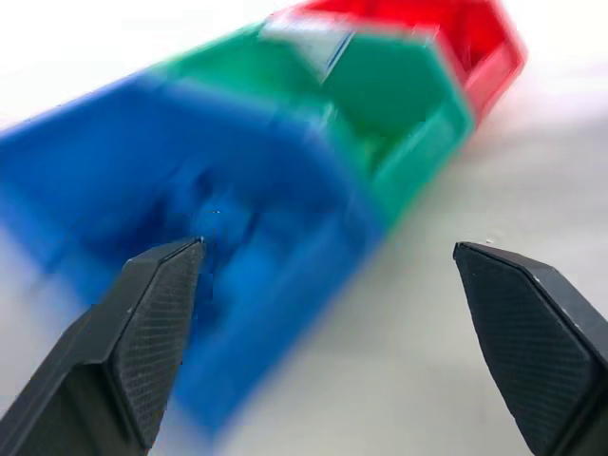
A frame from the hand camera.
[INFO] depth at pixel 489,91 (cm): 26.8
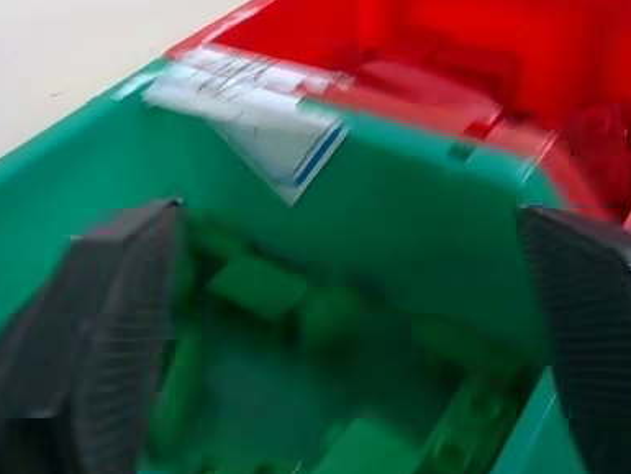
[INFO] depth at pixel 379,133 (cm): 18.2
